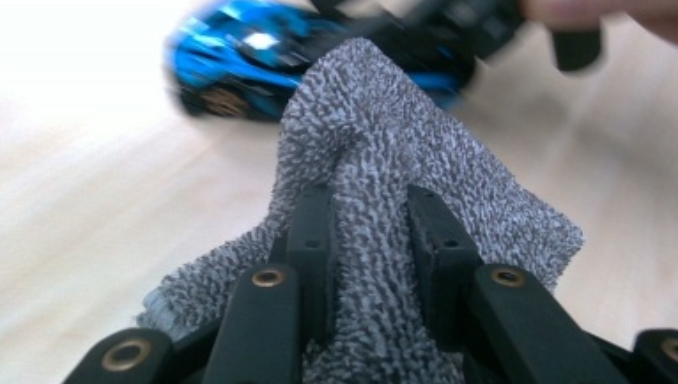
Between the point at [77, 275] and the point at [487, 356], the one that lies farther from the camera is the point at [77, 275].
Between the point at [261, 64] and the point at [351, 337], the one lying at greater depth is the point at [261, 64].
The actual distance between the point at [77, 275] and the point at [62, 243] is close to 1.5 cm.
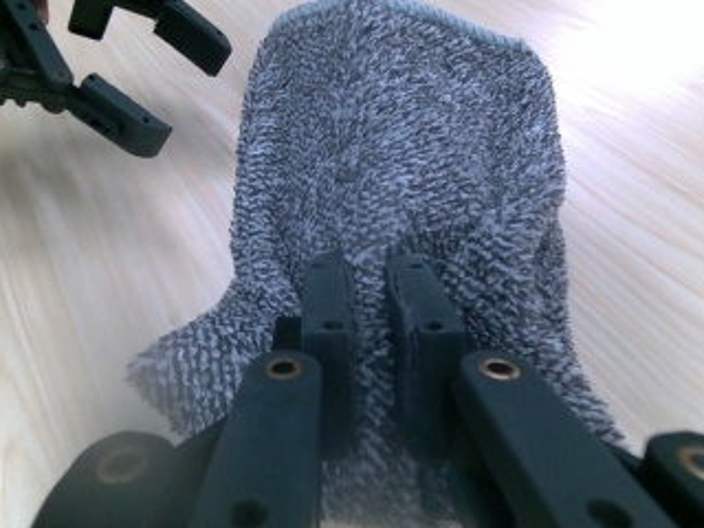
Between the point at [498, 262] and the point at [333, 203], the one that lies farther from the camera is the point at [333, 203].
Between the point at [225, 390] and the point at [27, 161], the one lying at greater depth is the point at [27, 161].
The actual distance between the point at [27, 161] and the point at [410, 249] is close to 28.4 cm.
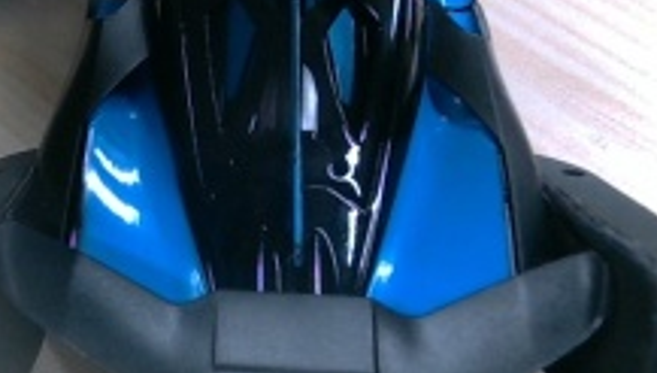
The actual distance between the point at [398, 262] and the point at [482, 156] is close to 1.6 cm.
